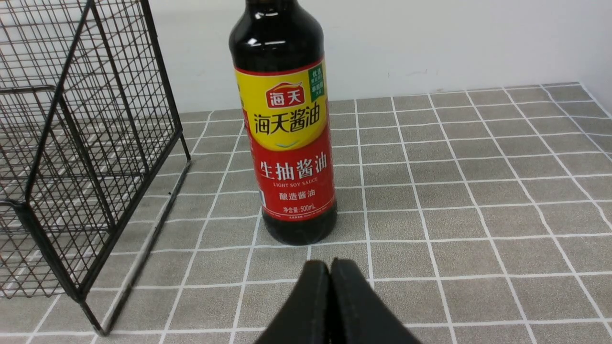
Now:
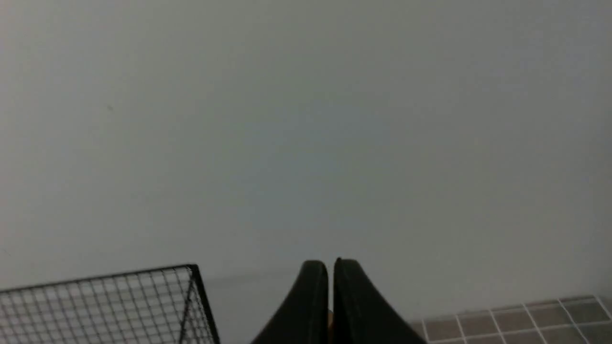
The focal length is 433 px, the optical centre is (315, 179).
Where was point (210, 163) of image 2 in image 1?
out of view
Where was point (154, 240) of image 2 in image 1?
out of view
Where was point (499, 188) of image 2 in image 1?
out of view
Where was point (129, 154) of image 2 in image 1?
out of view
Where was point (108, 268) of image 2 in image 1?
out of view
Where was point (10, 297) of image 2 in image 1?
out of view
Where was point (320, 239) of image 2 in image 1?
out of view
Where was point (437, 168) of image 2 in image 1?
out of view
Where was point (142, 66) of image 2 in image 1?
out of view
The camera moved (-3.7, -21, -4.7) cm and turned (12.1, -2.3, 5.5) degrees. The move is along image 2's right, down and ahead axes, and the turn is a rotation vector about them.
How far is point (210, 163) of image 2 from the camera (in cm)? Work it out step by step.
In image 1: out of view, so can't triangulate
Estimated depth ≈ 54.6 cm
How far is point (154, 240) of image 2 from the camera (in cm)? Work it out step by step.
In image 1: out of view, so can't triangulate
Estimated depth ≈ 59.6 cm
